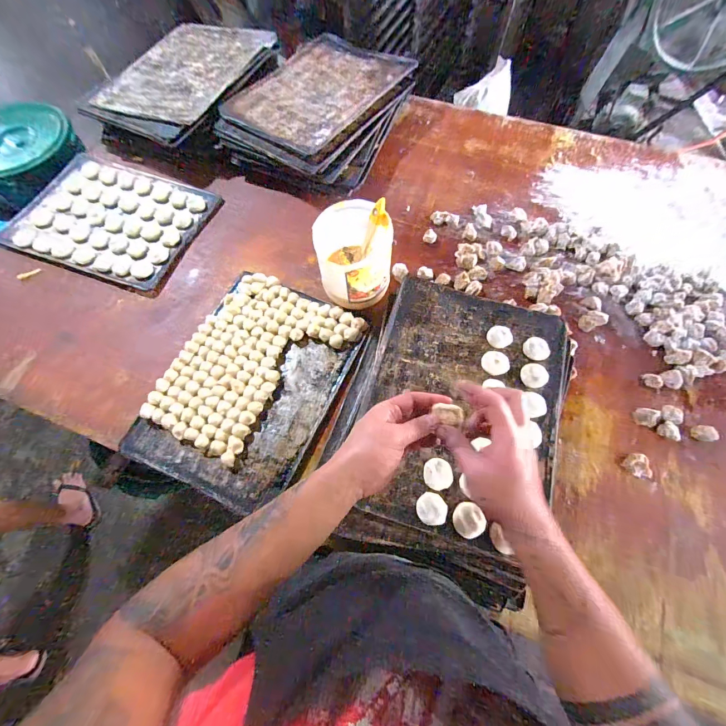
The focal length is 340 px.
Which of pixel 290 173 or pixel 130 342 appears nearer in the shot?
pixel 130 342

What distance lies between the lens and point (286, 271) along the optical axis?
0.79m

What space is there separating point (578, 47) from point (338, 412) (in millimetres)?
2072

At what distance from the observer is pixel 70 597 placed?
38.5cm

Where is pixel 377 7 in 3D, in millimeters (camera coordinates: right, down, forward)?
(75, -1883, 1781)

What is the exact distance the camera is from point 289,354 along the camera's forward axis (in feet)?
2.27

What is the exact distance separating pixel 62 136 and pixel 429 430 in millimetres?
1861

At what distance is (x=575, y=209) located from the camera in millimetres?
837

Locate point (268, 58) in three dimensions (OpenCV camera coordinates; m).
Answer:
(-0.273, -0.874, 0.966)

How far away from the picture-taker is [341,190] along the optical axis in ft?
2.69

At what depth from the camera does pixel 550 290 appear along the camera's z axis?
28.33 inches

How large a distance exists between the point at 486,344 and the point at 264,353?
0.44 meters

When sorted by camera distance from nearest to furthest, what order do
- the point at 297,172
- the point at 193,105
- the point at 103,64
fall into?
the point at 297,172 → the point at 193,105 → the point at 103,64

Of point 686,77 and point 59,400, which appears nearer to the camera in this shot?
point 59,400

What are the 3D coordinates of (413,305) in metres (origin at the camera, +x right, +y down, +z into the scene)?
(0.099, -0.113, 0.662)

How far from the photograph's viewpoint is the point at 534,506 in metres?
0.35

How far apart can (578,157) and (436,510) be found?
1.01m

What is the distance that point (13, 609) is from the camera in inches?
13.08

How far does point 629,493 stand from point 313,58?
131.4 cm

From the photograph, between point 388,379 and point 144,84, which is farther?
point 144,84

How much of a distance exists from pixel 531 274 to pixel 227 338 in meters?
0.67

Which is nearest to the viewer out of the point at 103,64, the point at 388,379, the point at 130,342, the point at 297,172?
the point at 388,379

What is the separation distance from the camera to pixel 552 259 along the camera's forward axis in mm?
761
